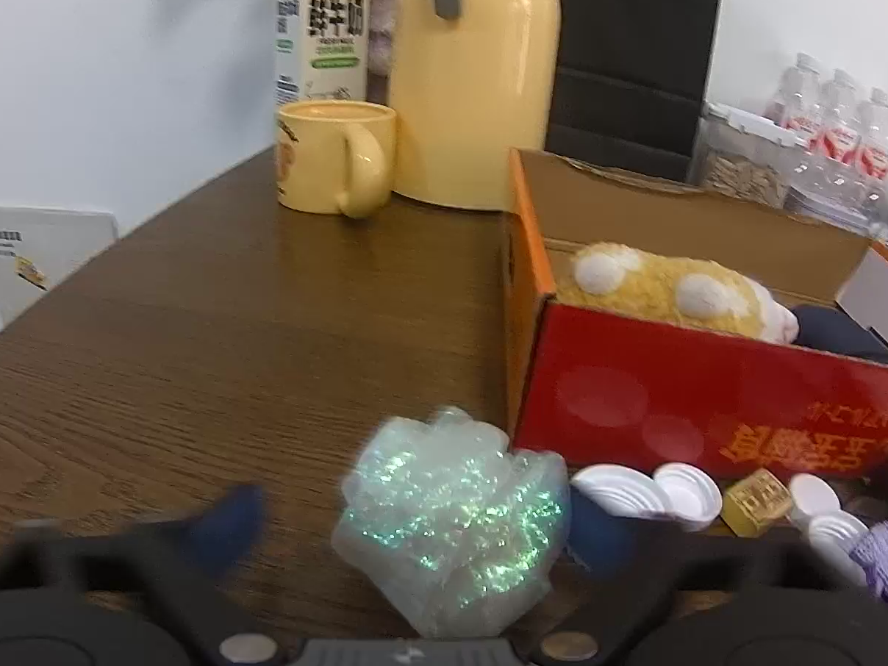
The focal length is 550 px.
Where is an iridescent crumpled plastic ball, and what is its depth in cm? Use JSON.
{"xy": [452, 520], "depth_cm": 12.5}
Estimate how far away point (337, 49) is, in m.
0.46
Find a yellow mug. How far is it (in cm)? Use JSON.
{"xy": [338, 167], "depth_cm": 38.3}
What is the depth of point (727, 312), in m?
0.20
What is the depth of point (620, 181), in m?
0.35
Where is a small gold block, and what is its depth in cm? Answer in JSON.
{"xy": [761, 502], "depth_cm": 17.9}
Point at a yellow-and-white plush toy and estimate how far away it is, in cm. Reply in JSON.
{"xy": [665, 289], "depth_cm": 21.3}
